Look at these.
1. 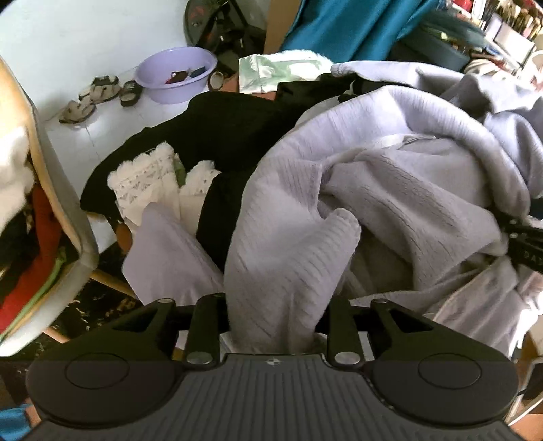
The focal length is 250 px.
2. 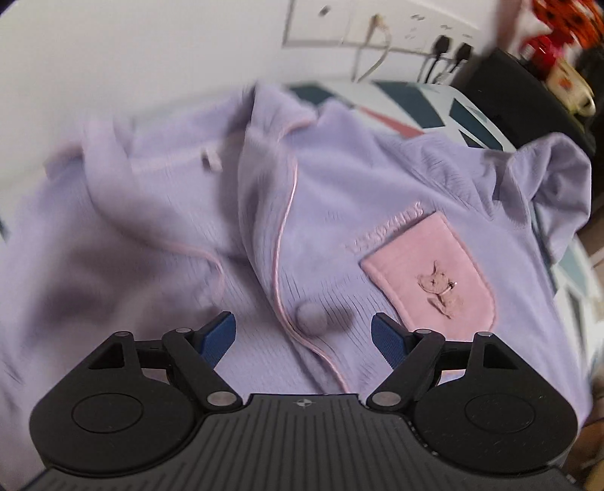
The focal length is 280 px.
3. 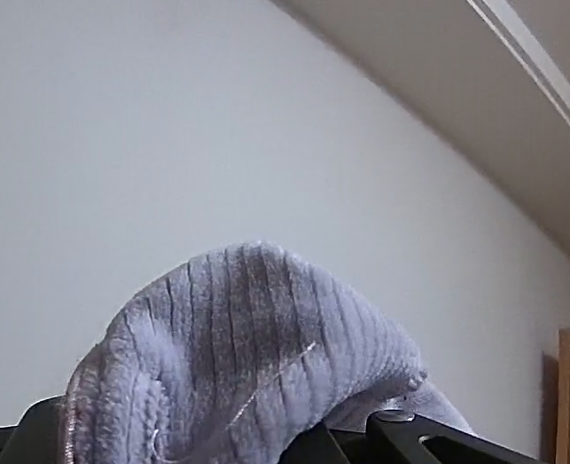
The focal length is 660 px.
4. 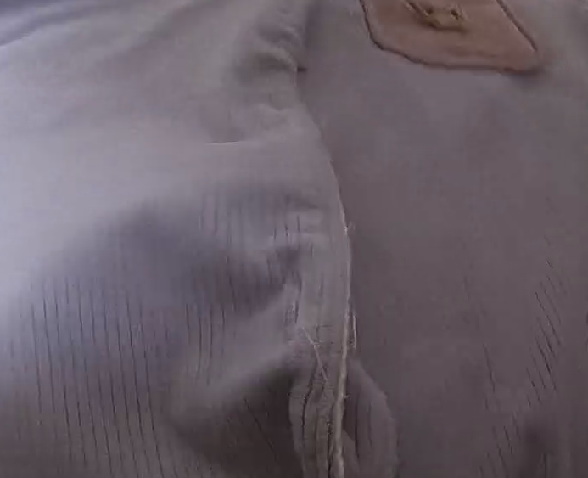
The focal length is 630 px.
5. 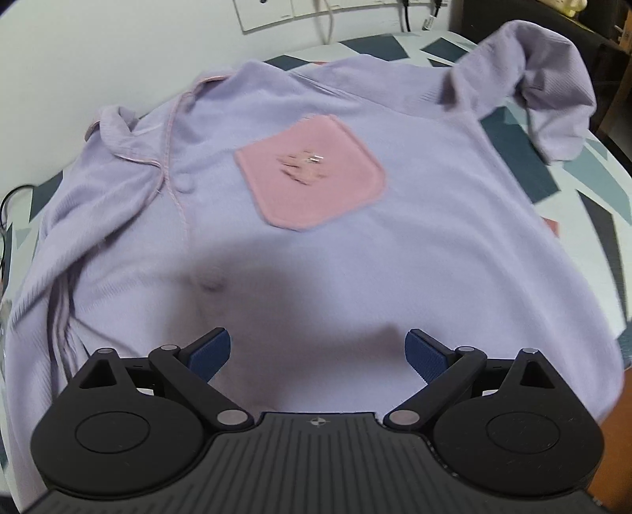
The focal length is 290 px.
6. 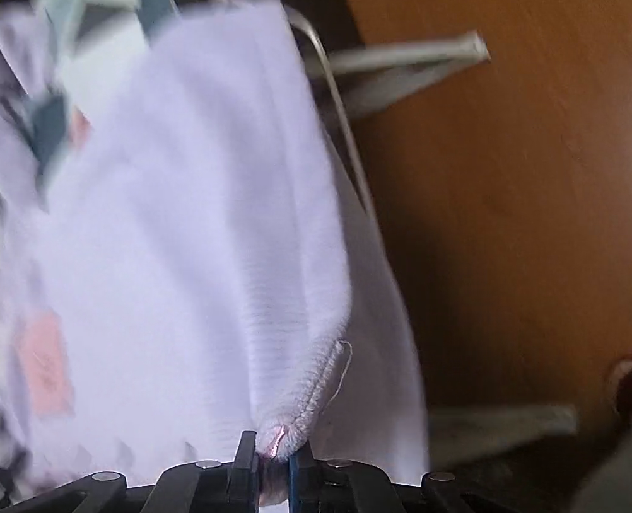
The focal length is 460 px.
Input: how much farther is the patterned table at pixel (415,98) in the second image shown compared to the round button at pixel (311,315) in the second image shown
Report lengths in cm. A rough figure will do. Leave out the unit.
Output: 20
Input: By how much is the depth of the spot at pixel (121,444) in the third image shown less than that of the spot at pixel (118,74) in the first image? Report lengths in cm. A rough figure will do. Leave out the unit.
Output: 110
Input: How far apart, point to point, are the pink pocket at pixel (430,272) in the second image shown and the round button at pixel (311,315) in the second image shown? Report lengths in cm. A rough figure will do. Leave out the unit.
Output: 10
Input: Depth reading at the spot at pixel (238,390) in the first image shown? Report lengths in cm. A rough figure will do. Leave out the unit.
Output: 5
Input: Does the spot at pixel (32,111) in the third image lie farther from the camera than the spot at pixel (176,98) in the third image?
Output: No.
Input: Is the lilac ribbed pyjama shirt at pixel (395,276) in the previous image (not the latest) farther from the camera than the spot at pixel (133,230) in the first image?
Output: No.
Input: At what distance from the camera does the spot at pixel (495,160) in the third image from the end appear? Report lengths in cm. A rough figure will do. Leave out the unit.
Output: 28
